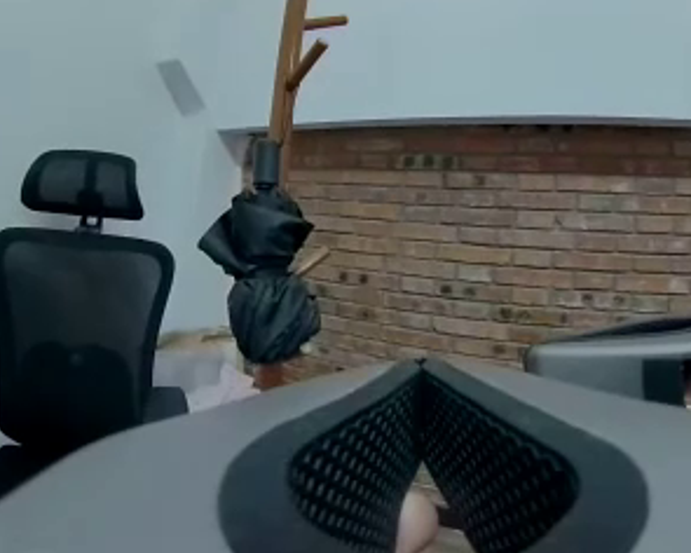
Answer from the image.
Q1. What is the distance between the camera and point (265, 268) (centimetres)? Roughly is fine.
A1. Roughly 42 cm.

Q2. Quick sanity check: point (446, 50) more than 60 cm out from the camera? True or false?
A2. True.

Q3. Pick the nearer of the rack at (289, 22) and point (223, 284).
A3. The rack at (289, 22).

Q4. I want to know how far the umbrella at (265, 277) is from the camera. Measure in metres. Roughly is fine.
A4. Roughly 0.42 m.

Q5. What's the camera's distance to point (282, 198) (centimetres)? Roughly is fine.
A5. Roughly 43 cm.

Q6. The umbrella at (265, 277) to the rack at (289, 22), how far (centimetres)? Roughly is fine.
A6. Roughly 37 cm.

